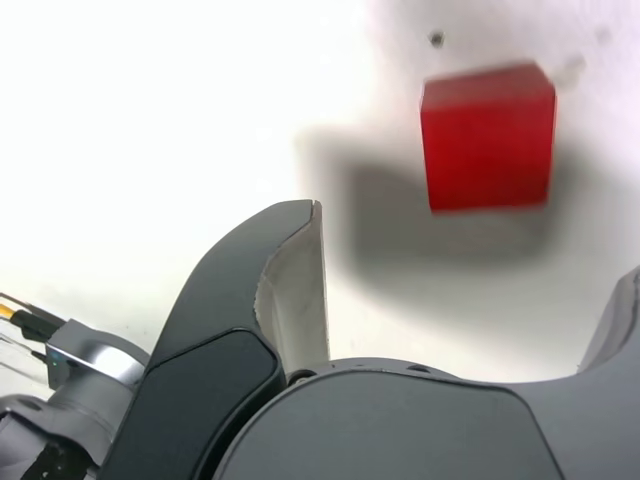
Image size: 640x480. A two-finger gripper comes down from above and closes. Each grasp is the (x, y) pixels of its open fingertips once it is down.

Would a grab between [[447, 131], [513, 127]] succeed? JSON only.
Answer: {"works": false, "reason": "too_narrow"}

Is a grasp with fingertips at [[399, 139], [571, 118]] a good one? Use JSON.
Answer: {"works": true}

